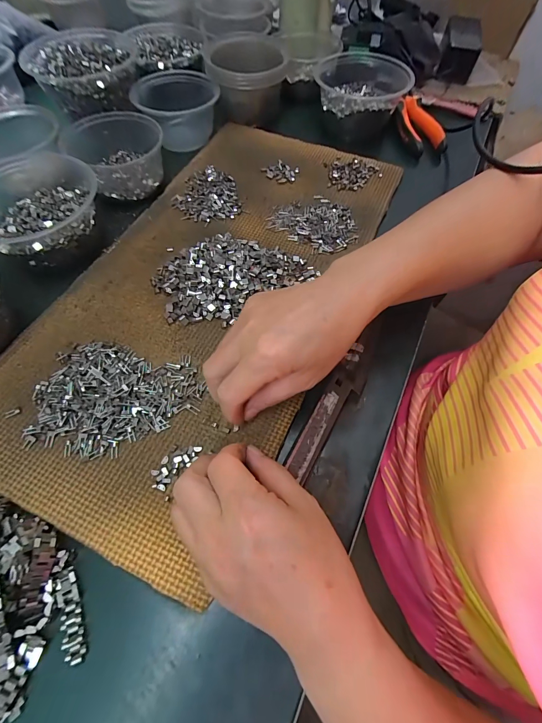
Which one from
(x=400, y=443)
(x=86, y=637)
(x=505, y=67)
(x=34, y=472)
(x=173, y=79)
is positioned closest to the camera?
(x=86, y=637)

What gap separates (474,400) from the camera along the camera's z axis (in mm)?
216

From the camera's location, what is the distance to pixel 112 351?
11.29 inches

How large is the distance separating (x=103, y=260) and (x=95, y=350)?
0.12 metres

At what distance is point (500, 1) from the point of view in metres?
0.52

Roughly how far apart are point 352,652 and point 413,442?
191mm

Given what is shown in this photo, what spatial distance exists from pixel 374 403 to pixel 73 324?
0.961 feet

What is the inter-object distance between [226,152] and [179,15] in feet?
0.94

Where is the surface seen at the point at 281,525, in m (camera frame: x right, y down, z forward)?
(0.006, 0.090, 0.173)

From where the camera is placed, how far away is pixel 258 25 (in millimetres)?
488

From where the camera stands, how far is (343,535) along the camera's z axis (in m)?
0.23

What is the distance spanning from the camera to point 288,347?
0.20m

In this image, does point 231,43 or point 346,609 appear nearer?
point 346,609

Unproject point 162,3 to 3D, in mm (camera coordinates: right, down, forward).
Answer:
(-169, -557, 493)

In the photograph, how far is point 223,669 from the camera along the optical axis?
0.659 feet

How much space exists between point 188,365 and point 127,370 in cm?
5.2

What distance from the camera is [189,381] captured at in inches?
10.96

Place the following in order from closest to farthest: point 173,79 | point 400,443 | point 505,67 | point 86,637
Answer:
point 86,637 → point 400,443 → point 173,79 → point 505,67

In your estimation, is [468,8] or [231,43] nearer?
[231,43]

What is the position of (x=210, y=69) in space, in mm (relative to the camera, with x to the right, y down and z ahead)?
(-79, -382, 415)

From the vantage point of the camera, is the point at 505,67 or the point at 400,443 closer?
the point at 400,443

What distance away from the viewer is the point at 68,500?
9.22 inches

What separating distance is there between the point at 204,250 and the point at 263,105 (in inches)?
10.99
